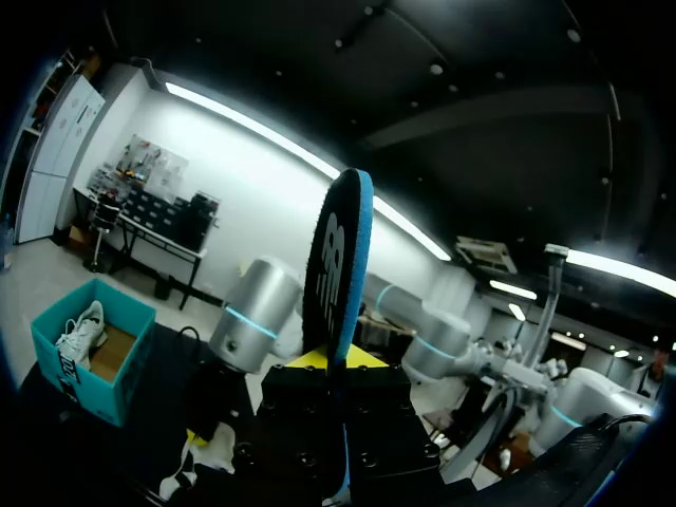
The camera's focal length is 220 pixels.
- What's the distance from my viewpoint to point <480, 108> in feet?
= 4.0
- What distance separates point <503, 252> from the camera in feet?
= 9.1
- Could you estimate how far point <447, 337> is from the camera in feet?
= 1.4
